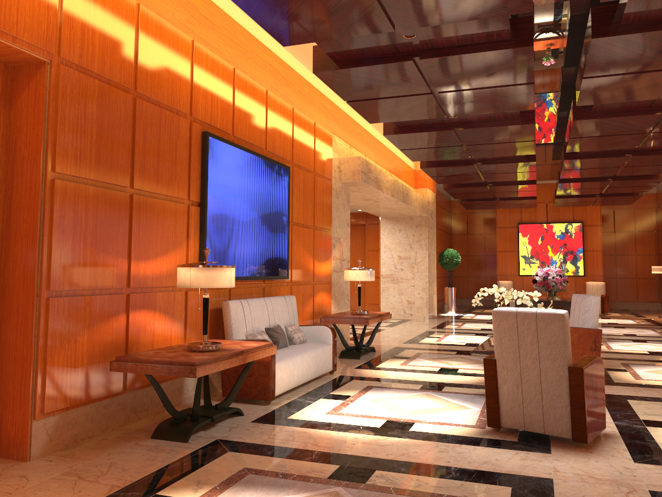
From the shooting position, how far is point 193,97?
547 centimetres

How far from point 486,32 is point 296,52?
10.7 ft

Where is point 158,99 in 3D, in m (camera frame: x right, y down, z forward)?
(-1.49, -1.09, 4.96)

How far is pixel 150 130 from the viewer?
4.85 meters

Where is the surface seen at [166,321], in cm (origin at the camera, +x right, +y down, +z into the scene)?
(-144, 84, 500)

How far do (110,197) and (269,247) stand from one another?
2.69 meters

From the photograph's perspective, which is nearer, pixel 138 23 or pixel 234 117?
pixel 138 23

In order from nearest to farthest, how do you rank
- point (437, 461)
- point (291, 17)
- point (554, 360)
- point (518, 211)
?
point (437, 461) → point (554, 360) → point (291, 17) → point (518, 211)

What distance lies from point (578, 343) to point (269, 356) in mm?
3769

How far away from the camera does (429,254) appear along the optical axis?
15.5 meters

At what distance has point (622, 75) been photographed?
5.97 metres

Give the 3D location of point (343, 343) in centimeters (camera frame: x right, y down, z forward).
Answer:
(18, 171, 829)

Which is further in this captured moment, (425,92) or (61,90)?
(425,92)

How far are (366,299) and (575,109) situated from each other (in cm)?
1032

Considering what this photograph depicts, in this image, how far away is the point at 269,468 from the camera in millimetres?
3568

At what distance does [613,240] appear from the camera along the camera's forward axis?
20.0m

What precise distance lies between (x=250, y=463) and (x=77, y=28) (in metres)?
3.23

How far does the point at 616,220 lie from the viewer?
65.7ft

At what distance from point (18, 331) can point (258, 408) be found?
2.19m

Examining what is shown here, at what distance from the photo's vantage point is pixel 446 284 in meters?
20.3

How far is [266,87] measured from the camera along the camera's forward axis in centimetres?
702

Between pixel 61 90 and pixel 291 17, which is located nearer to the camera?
pixel 61 90

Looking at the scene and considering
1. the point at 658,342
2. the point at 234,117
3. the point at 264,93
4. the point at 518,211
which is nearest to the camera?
the point at 234,117
